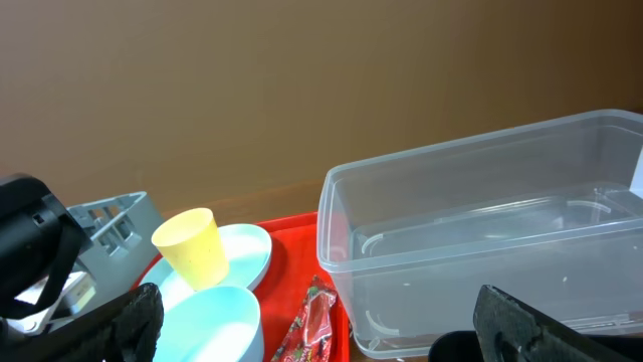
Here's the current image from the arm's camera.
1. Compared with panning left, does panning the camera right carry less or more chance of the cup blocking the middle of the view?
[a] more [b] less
[b] less
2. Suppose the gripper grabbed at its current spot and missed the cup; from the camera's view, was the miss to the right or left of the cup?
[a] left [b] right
[b] right
